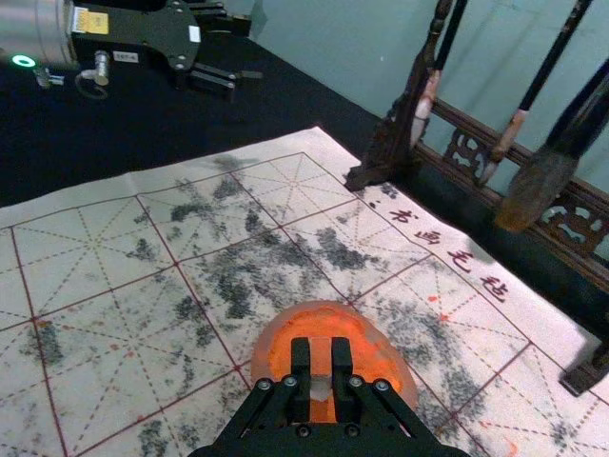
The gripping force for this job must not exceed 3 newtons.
1. I'd like to know the distance between the spot at (321,362) and pixel (96,411). Answer in inches. Digits only.
5.7
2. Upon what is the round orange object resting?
The round orange object is resting on a pale mat marked with a grid.
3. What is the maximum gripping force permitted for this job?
3 newtons
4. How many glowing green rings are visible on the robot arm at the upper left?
One ring
5. Depth check: which is nearer the camera, pixel (481,387) or the spot at (321,362)?
spot at (321,362)
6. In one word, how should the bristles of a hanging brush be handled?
Gently
